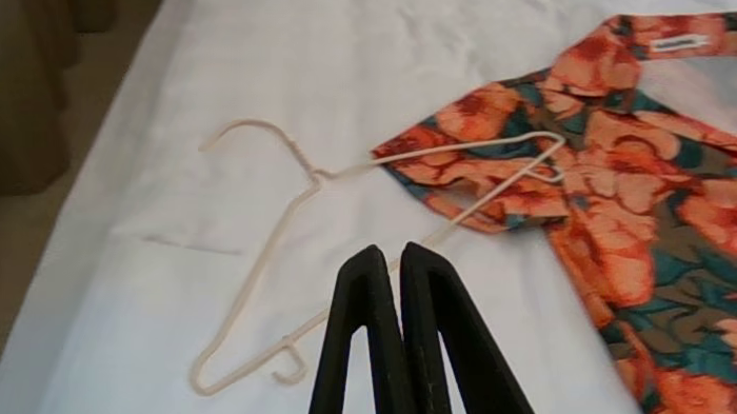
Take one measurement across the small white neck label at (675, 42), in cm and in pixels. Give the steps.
True size ≈ 6.4 cm
Edges: (649, 46), (709, 38)
Size in pixels = √((709 - 649)² + (46 - 38)²) = 61 px
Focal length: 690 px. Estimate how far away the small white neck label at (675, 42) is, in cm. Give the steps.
Depth = focal length × true size / size in pixels = 690 × 6.4 / 61 = 72.4 cm
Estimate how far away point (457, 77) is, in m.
0.688
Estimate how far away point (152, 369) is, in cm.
40.4
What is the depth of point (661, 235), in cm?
53.2
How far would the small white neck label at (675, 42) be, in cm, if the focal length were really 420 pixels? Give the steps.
Depth = focal length × true size / size in pixels = 420 × 6.4 / 61 = 44.1 cm
